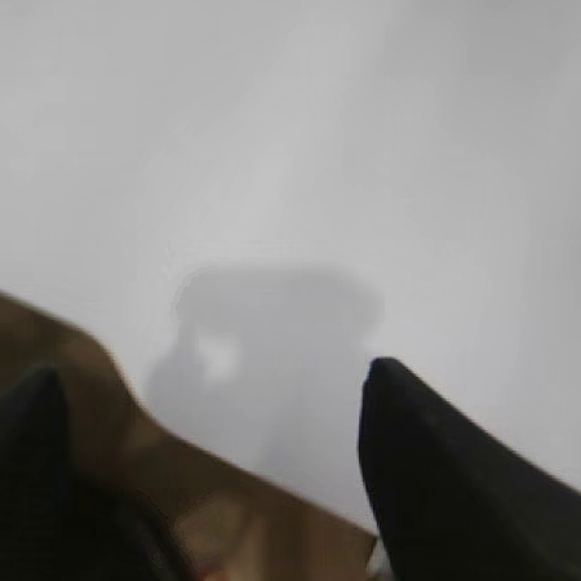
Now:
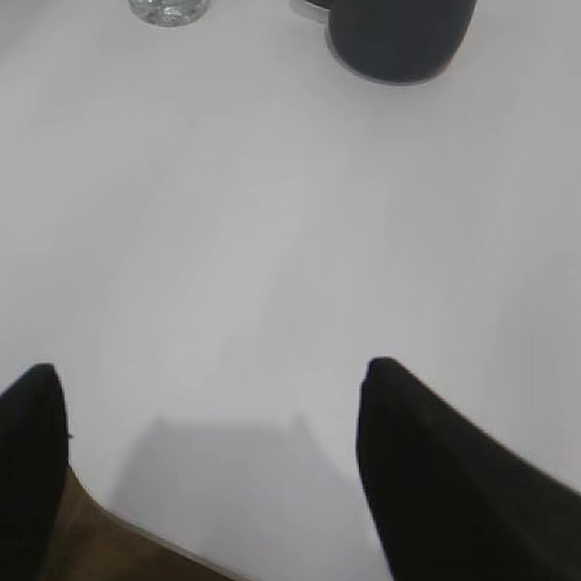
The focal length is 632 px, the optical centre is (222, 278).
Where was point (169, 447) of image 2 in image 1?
[251, 391]
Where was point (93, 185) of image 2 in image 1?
[158, 83]
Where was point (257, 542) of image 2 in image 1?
[343, 493]
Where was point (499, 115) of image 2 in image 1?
out of view
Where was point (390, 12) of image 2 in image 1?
out of view
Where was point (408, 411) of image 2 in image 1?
on the gripper
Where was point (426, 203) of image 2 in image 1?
[560, 92]
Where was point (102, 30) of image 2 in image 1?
out of view
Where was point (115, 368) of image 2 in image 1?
[191, 304]
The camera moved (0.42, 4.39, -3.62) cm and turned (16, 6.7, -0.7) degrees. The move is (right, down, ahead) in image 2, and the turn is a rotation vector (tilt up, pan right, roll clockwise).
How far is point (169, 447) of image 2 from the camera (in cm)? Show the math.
Same point in image 1: (251, 391)
Lens distortion: small
Without the rotation = (251, 391) rotated by (-16, -6.7, 0.7) degrees = (173, 589)
Disparity in y = 589 - 447 = 142 px
Pixels from centre = 589 - 278 = 311 px
Depth = (focal length · move down - pixels from centre · move ahead) / disparity = (632 · 4.39 - 311 · (-3.62)) / 142 = (2774.48 - (-1125.82)) / 142 = 3900.3 / 142 = 27.5 cm
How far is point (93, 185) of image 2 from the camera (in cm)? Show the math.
Same point in image 1: (158, 83)
Lens distortion: small
Without the rotation = (158, 83) rotated by (-16, -6.7, 0.7) degrees = (88, 263)
Disparity in y = 263 - 185 = 78 px
Pixels from centre = 263 - 278 = -15 px
Depth = (focal length · move down - pixels from centre · move ahead) / disparity = (632 · 4.39 - (-15) · (-3.62)) / 78 = (2774.48 - 54.3) / 78 = 2720.18 / 78 = 34.9 cm
